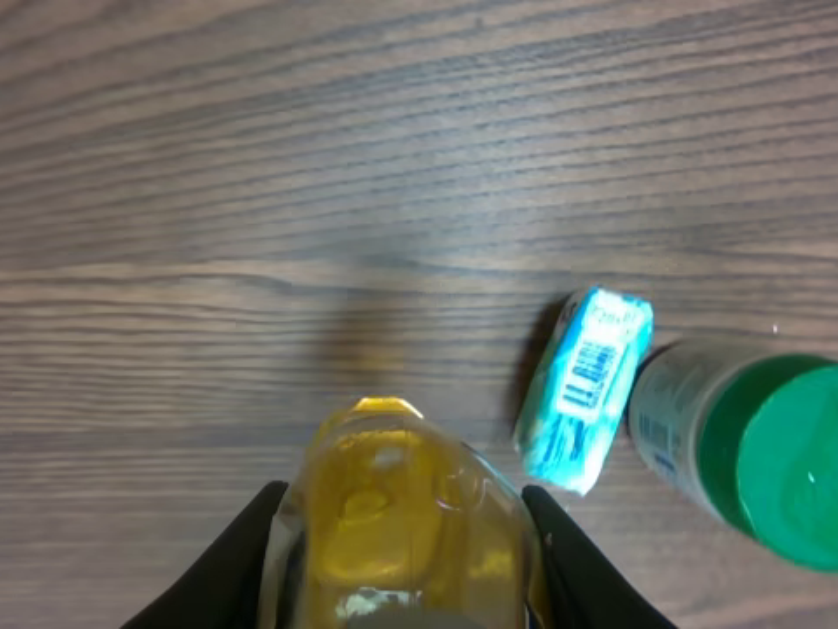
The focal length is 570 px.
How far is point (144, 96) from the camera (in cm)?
24.6
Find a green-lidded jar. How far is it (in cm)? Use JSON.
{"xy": [789, 437], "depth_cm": 17.3}
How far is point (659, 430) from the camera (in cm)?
22.1
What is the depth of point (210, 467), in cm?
25.4
